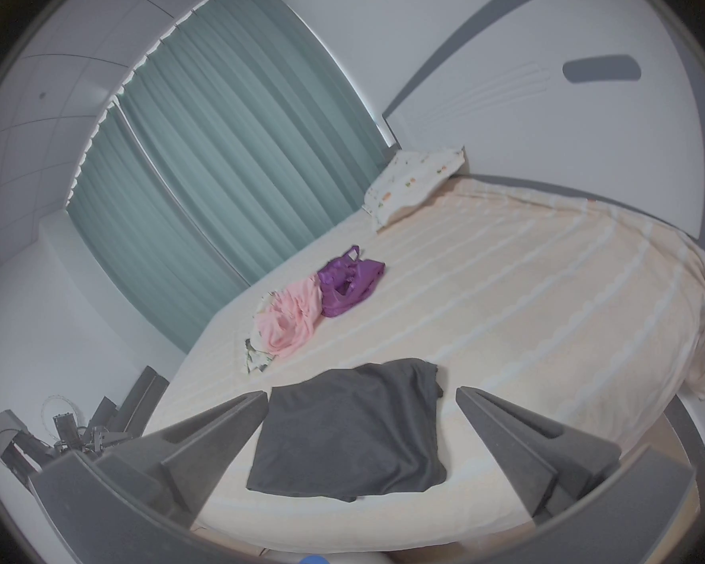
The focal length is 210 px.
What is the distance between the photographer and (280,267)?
1.387m

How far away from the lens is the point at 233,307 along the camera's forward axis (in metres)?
1.357

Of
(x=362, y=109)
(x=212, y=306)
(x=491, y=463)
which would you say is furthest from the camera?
(x=212, y=306)

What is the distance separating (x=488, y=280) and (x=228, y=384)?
2.482 feet

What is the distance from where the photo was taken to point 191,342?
2.206 meters

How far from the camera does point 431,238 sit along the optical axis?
54.1 cm

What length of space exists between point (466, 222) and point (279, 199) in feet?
4.911

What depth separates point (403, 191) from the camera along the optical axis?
2.435 ft

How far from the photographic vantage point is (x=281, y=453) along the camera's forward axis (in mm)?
256

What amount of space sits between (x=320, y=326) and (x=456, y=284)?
0.343m

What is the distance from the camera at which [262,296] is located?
1.089 meters

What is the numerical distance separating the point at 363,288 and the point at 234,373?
20.25 inches

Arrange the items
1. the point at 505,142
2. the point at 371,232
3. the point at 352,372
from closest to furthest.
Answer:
the point at 352,372, the point at 505,142, the point at 371,232

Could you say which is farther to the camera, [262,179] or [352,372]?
[262,179]

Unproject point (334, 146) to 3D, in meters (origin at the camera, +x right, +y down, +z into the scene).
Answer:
(-0.144, -1.050, 1.436)

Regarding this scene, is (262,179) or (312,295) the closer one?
(312,295)

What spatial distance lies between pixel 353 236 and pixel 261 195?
108.9cm

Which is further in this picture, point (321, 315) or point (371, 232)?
point (371, 232)

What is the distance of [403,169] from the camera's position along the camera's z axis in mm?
889

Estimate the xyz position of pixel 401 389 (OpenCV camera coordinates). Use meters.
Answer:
(0.061, 0.131, 0.231)

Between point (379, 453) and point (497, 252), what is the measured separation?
0.400m

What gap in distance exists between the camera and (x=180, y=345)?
7.258 ft

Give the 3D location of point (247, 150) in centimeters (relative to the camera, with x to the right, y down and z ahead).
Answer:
(-82.5, -104.0, 136.5)
